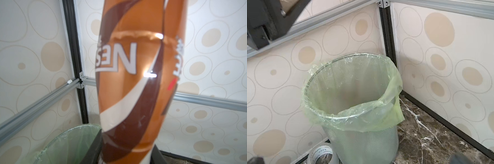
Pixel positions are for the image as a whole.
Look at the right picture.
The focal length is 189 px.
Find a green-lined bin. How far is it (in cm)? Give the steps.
Pixel: (362, 146)
Edge pixels: (309, 117), (402, 113)
Apparent size = sqrt((402 - 309)^2 + (117 - 113)^2) = 93 px
Real size: about 24.5 cm
Distance from the camera = focal length * real size / apparent size = 189 * 24.5 / 93 = 49.8 cm
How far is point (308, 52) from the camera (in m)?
0.623
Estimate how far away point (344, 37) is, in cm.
68.1
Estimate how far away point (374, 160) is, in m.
0.544
